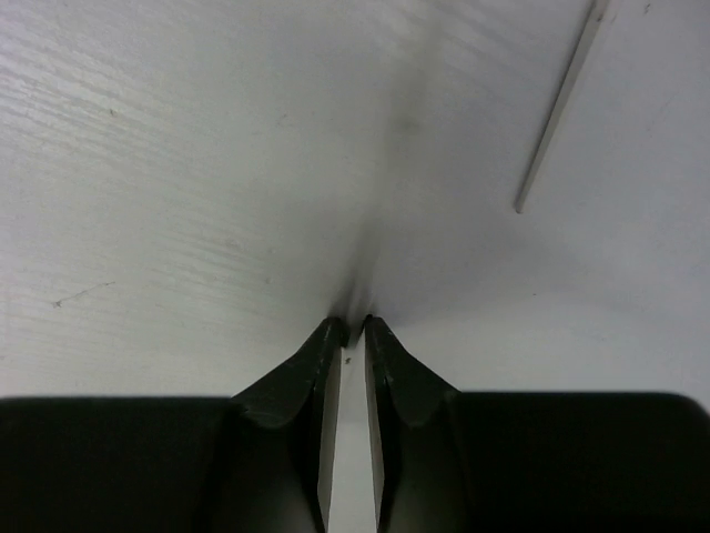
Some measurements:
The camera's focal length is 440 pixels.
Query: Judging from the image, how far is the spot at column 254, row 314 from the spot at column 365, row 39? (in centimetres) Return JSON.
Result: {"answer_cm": 8.6}
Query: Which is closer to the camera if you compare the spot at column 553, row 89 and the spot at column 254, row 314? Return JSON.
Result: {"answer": "spot at column 553, row 89"}
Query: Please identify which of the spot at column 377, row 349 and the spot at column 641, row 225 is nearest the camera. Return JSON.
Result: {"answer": "spot at column 377, row 349"}
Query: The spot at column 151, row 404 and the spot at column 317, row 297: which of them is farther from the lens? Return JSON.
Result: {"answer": "spot at column 317, row 297"}
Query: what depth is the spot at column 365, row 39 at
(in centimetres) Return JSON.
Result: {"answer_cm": 9.1}
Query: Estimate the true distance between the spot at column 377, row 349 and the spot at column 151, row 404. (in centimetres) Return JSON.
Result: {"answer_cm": 7.8}
